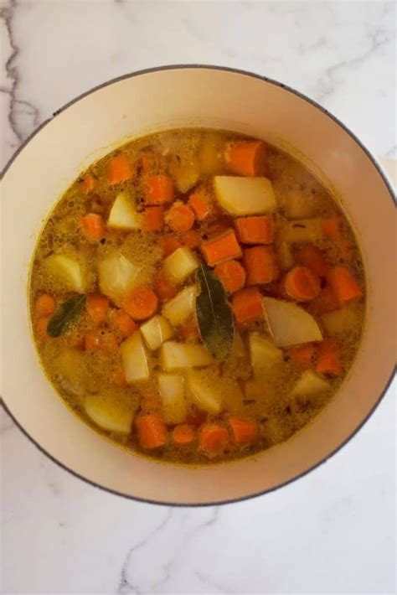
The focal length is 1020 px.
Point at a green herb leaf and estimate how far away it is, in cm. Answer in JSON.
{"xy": [213, 314], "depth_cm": 67.3}
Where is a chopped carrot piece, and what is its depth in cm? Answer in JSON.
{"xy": [260, 265], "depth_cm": 68.1}
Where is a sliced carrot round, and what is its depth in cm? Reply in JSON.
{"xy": [246, 157], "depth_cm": 68.3}
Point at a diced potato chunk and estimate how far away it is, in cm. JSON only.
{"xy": [244, 194], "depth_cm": 68.2}
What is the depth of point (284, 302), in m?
0.680
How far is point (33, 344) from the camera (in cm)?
68.5
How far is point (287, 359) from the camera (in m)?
0.683
